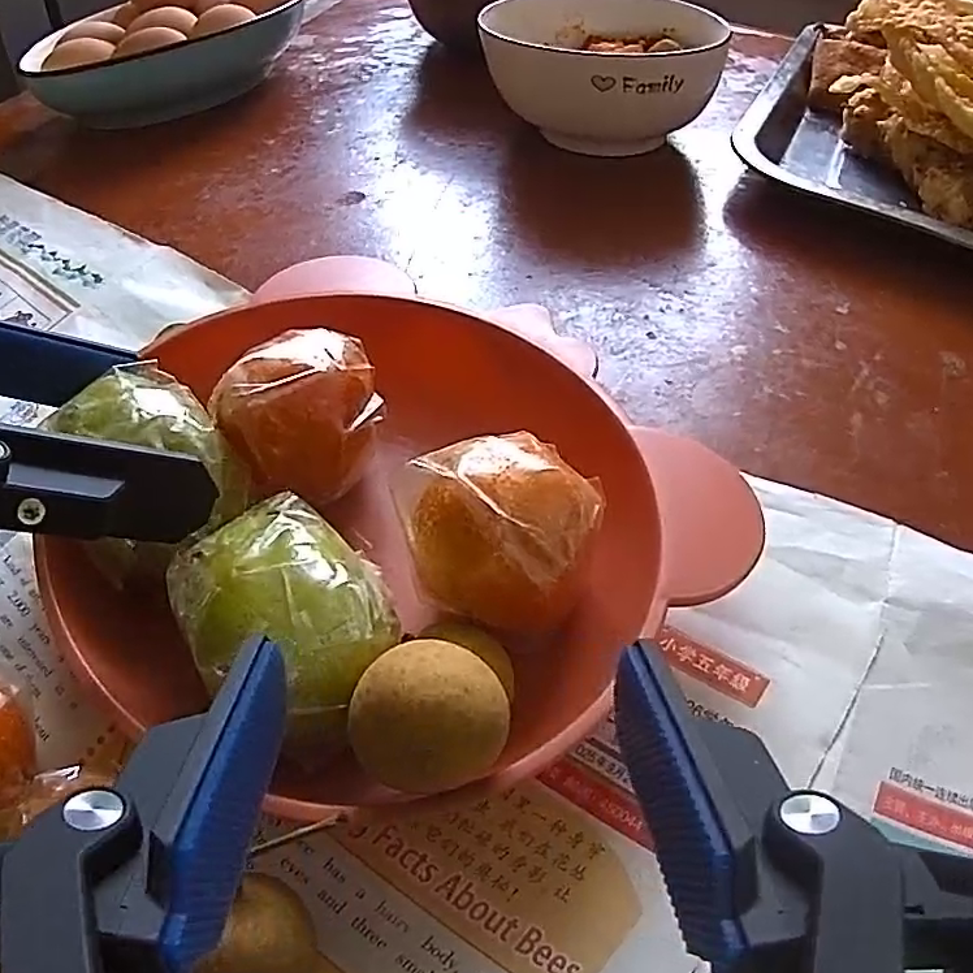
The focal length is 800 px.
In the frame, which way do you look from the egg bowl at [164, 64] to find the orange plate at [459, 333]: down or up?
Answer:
down
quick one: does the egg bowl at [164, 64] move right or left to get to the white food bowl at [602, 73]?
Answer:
right
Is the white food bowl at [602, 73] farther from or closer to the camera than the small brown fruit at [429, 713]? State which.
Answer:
farther
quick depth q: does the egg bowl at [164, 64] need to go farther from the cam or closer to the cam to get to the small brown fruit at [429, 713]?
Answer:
closer
